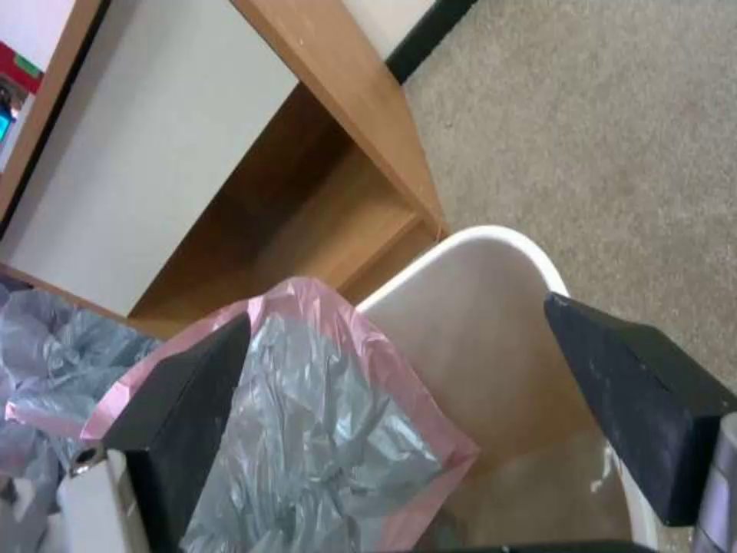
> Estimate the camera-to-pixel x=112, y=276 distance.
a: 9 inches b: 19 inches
b: 19 inches
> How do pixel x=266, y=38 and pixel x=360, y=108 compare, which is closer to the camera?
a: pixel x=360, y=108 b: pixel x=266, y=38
b: pixel x=266, y=38
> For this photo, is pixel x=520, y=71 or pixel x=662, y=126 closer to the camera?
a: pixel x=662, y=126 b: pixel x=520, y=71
a: pixel x=662, y=126
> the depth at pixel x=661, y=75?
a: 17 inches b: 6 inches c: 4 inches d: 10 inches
a: 17 inches
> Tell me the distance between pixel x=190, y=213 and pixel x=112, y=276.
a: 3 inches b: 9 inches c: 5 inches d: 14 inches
c: 5 inches
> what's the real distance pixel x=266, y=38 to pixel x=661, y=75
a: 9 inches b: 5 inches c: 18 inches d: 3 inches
c: 18 inches
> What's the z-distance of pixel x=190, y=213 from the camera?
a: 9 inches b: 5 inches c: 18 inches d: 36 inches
c: 18 inches
